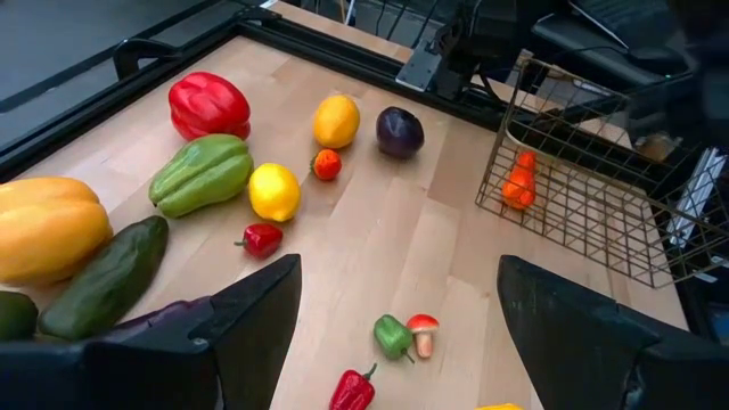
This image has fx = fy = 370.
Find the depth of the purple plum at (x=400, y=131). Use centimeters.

46.2 centimeters

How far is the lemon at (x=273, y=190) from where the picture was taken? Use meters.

0.357 meters

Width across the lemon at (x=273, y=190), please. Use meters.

0.050 meters

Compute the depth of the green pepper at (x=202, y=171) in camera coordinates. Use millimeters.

350 millimeters

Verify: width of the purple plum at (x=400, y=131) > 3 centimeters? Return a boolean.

True

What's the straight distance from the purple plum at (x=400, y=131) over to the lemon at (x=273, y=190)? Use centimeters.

18.6 centimeters

